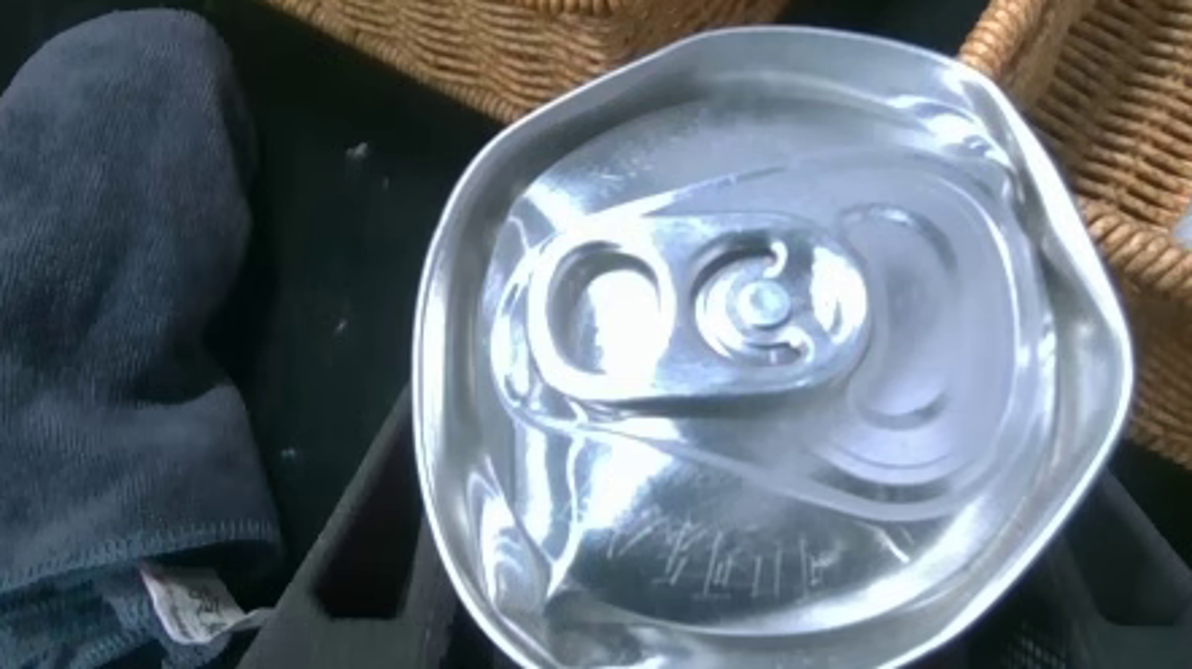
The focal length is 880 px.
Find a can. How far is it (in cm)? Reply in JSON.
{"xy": [772, 392], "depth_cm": 8.6}
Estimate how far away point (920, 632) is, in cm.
8.3
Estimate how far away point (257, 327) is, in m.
0.24
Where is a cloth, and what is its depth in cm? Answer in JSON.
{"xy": [76, 459], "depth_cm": 19.4}
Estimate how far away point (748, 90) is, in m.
0.10
